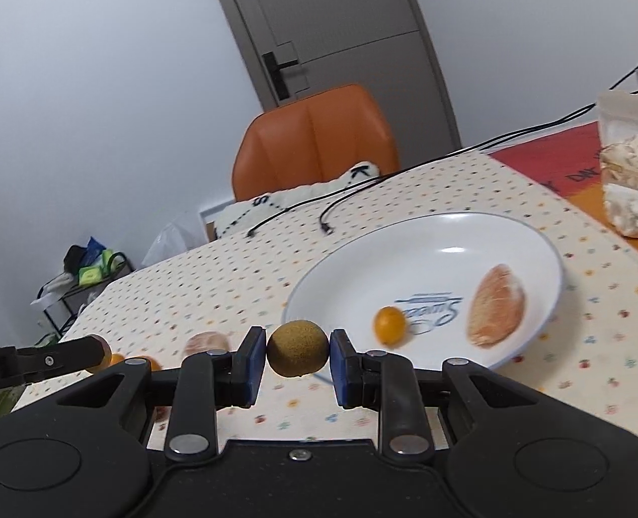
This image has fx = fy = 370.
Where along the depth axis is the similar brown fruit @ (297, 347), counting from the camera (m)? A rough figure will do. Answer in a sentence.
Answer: The distance from the camera to the similar brown fruit @ (297, 347) comes out to 0.13 metres.
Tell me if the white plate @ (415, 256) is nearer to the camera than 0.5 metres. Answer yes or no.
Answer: Yes.
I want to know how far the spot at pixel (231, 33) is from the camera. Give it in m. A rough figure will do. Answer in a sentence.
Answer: Along the camera's viewing axis, the spot at pixel (231, 33) is 1.48 metres out.
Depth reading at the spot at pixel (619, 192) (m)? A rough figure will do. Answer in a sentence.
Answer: The range from the camera to the spot at pixel (619, 192) is 0.25 metres.
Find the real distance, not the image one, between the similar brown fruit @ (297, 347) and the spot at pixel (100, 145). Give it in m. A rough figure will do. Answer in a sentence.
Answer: The Euclidean distance from the similar brown fruit @ (297, 347) to the spot at pixel (100, 145) measures 1.96 metres.
